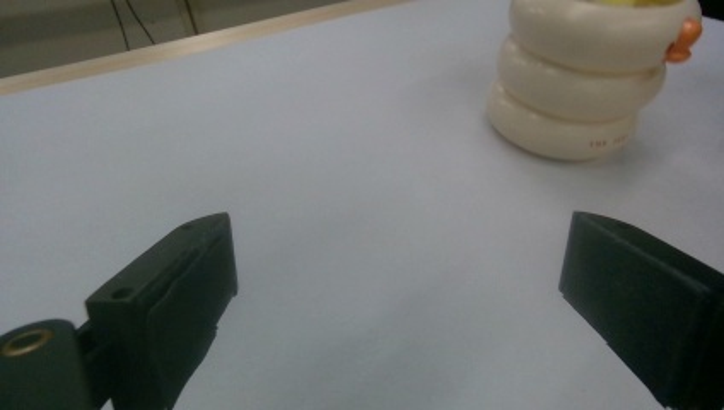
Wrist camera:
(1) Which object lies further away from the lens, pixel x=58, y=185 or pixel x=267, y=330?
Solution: pixel x=58, y=185
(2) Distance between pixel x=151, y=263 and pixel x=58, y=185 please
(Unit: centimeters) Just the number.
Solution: 24.2
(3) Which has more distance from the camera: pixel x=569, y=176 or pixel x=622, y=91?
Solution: pixel x=569, y=176
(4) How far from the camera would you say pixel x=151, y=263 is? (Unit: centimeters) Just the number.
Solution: 6.9
